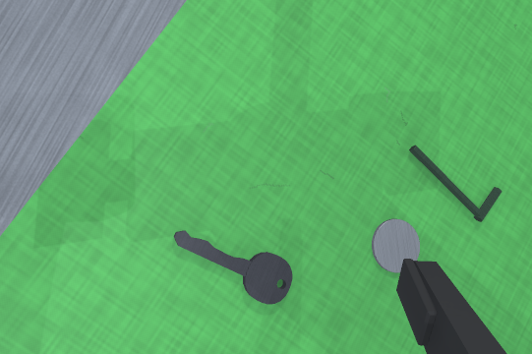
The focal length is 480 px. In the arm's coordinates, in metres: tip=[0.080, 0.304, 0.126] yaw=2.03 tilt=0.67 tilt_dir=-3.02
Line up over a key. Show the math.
Key: at (252, 270)
Spot straight below the gripper: (150, 238)
Gap right in the picture ≈ 0.041 m
Gap up in the picture ≈ -0.014 m
Picture right, in the arm's axes = (cos(yaw), sin(yaw)) = (cos(2.03), sin(2.03)) = (-0.443, 0.896)
Picture up, in the arm's axes = (-sin(yaw), cos(yaw)) = (-0.896, -0.443)
Move = gap right × picture right + gap up × picture up = 0.041 × (-0.443, 0.896) + (-0.014) × (-0.896, -0.443) = (-0.006, 0.043) m
Target = tip + move = (0.080, 0.304) + (-0.006, 0.043) = (0.074, 0.347) m
Length of the move = √((-0.006)² + 0.043²) = 0.043 m
Lined up already (within 0.02 m)? 0.043 ≥ 0.02, so no
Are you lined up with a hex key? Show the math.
Hex key: at (455, 190)
Spot straight below the gripper: (150, 238)
Gap right in the picture ≈ 0.139 m
Gap up in the picture ≈ 0.020 m
Picture right, in the arm's axes = (cos(yaw), sin(yaw)) = (cos(2.03), sin(2.03)) = (-0.443, 0.896)
Picture up, in the arm's axes = (-sin(yaw), cos(yaw)) = (-0.896, -0.443)
Move = gap right × picture right + gap up × picture up = 0.139 × (-0.443, 0.896) + 0.020 × (-0.896, -0.443) = (-0.079, 0.116) m
Target = tip + move = (0.080, 0.304) + (-0.079, 0.116) = (0.001, 0.420) m
Length of the move = √((-0.079)² + 0.116²) = 0.140 m
Lined up (within 0.02 m)? 0.140 ≥ 0.02, so no
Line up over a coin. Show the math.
Coin: at (394, 244)
Spot straight below the gripper: (150, 238)
Gap right in the picture ≈ 0.108 m
Gap up in the picture ≈ -0.004 m
Picture right, in the arm's axes = (cos(yaw), sin(yaw)) = (cos(2.03), sin(2.03)) = (-0.443, 0.896)
Picture up, in the arm's axes = (-sin(yaw), cos(yaw)) = (-0.896, -0.443)
Move = gap right × picture right + gap up × picture up = 0.108 × (-0.443, 0.896) + (-0.004) × (-0.896, -0.443) = (-0.044, 0.099) m
Target = tip + move = (0.080, 0.304) + (-0.044, 0.099) = (0.036, 0.403) m
Length of the move = √((-0.044)² + 0.099²) = 0.108 m
Lined up already (within 0.02 m)? 0.108 ≥ 0.02, so no
